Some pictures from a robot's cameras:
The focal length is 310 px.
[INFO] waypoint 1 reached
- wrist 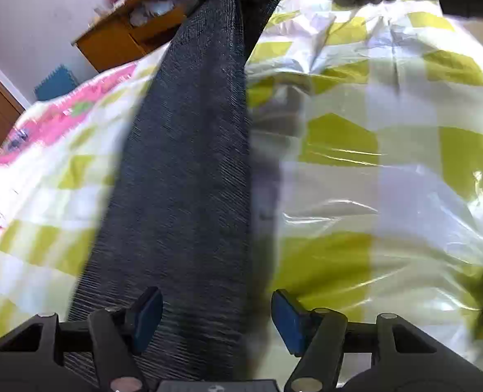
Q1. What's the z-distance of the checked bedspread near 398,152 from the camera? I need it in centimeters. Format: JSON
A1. {"value_cm": 18.0}

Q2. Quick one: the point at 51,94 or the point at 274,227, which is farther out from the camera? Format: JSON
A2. {"value": "point at 51,94"}

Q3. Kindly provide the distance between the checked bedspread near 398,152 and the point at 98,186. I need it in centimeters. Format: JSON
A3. {"value_cm": 30.9}

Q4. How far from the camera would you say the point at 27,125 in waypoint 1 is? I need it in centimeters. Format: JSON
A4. {"value_cm": 96.9}

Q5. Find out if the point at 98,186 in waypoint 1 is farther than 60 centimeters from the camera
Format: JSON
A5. {"value": false}

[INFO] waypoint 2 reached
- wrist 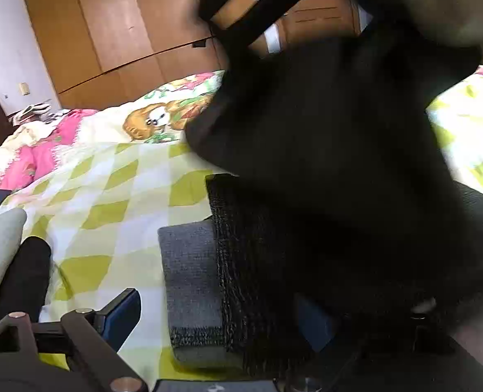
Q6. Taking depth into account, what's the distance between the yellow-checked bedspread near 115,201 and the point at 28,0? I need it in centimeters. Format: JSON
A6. {"value_cm": 243.2}

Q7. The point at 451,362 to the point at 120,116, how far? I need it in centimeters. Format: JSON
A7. {"value_cm": 90.6}

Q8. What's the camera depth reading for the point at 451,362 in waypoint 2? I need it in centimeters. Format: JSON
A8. {"value_cm": 5.8}

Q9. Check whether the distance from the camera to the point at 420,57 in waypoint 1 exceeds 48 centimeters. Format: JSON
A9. {"value": false}

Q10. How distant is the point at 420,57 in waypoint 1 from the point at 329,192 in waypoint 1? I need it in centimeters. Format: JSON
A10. {"value_cm": 18.8}

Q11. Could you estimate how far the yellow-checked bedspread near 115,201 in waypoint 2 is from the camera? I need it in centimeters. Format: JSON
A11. {"value_cm": 35.8}

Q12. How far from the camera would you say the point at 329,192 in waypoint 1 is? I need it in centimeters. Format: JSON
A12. {"value_cm": 18.0}

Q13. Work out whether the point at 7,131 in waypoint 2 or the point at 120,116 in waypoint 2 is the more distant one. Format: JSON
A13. {"value": "point at 7,131 in waypoint 2"}

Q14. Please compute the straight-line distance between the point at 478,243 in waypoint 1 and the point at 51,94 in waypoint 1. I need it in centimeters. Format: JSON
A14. {"value_cm": 274.5}

